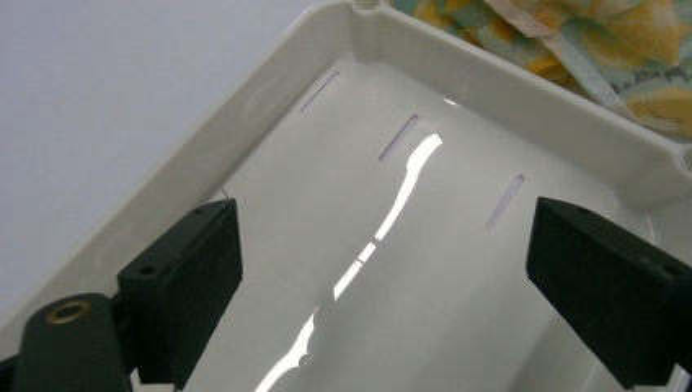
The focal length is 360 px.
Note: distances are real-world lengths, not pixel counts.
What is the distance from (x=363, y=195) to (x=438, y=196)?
1.49 inches

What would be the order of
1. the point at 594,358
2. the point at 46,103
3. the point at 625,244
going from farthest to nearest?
the point at 46,103 → the point at 594,358 → the point at 625,244

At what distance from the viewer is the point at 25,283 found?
18.4cm

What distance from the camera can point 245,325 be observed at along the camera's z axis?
165mm

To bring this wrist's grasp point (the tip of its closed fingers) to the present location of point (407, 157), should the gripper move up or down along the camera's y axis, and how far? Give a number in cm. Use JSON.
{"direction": "up", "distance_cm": 2.8}

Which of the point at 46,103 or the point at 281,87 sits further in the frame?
the point at 46,103

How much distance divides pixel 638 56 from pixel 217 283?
192mm

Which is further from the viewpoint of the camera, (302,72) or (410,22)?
(302,72)

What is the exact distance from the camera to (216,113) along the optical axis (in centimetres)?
16.7

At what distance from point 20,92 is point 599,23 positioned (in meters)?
0.333

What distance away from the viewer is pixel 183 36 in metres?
0.237

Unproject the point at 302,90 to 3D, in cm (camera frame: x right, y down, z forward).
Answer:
(-2.6, -6.2, 20.9)

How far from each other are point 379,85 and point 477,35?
0.057 meters

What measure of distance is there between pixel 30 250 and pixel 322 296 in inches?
6.40

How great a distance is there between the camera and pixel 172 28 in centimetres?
24.1

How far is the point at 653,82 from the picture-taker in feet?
0.508

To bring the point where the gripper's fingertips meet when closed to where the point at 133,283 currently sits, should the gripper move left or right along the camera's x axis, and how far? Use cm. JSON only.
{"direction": "left", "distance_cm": 4.7}

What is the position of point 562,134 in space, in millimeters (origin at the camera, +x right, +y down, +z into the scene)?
(104, -30, 169)

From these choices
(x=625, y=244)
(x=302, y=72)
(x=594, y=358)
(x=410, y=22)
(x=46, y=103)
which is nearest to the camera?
(x=625, y=244)

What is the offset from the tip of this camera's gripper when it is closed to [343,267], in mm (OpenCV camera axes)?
(-11, 27, 57)

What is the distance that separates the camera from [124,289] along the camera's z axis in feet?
0.206

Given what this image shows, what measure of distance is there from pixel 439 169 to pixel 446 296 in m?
0.064

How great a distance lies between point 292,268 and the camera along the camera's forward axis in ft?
0.567

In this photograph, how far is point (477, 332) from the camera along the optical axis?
0.508 feet

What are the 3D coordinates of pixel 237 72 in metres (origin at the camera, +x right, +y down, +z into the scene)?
(-0.068, -0.078, 0.222)

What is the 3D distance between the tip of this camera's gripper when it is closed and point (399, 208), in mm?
67

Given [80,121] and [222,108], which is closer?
[222,108]
